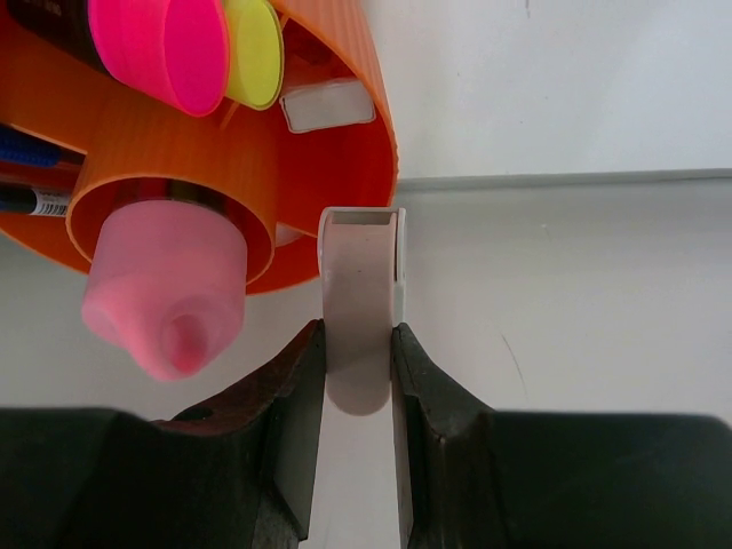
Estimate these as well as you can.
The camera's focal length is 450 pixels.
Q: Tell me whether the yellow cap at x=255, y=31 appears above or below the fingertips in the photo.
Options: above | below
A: above
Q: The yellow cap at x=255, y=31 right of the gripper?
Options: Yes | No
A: No
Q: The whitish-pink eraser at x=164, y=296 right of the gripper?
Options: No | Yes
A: No
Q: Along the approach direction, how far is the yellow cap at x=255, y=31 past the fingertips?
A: 3.0 cm.
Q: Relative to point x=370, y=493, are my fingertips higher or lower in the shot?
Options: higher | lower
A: higher
